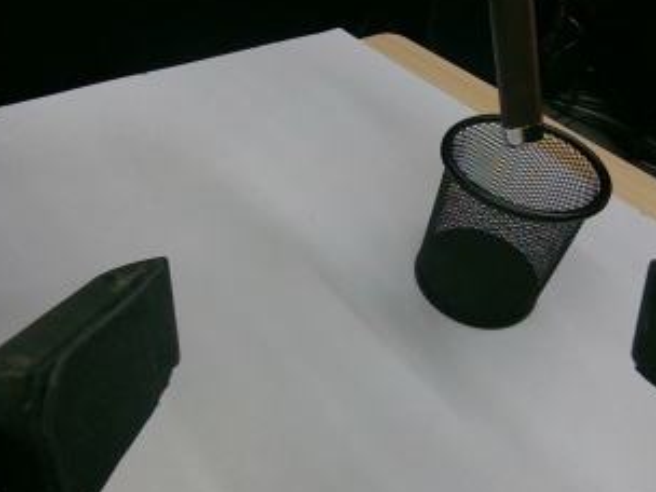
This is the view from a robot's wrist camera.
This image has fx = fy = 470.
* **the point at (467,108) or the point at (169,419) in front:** the point at (169,419)
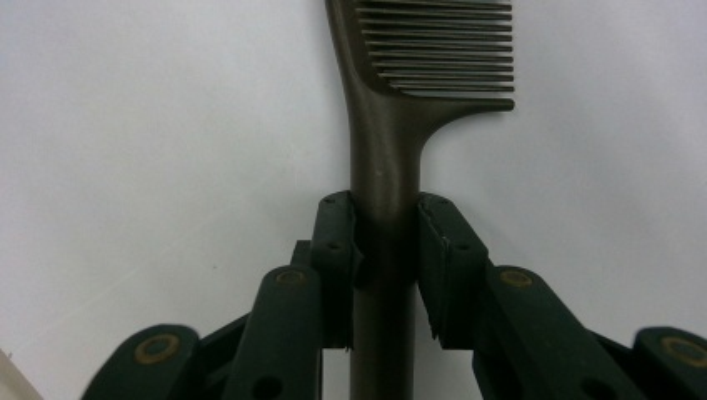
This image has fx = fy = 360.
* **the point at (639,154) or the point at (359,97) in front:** the point at (359,97)
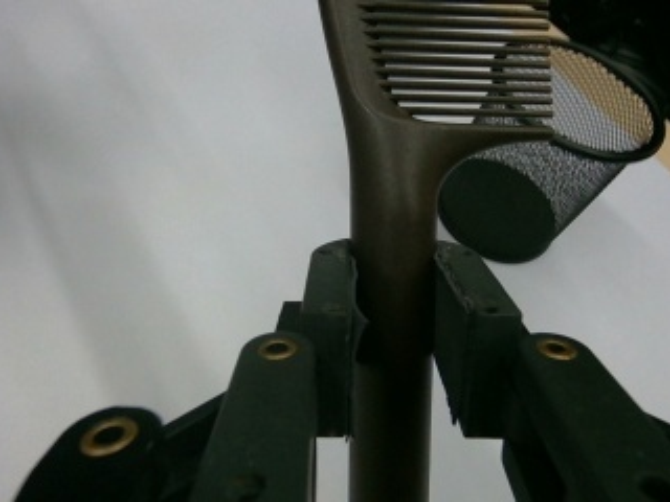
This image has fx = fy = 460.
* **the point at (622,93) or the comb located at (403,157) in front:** the comb located at (403,157)
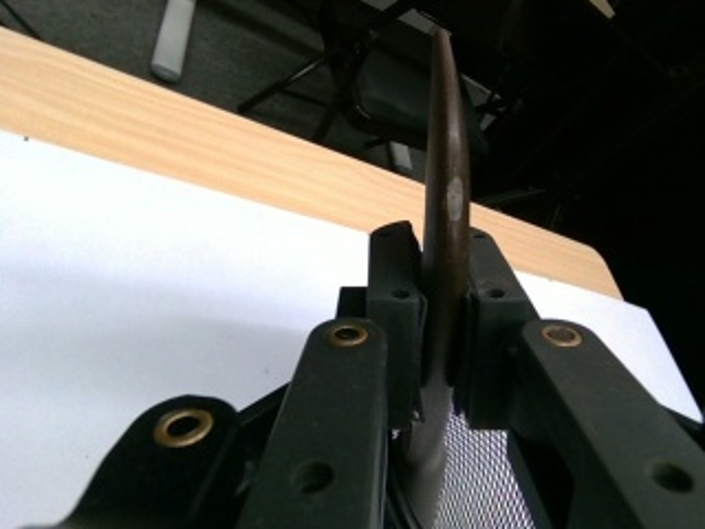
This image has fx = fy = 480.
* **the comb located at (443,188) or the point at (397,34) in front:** the comb located at (443,188)
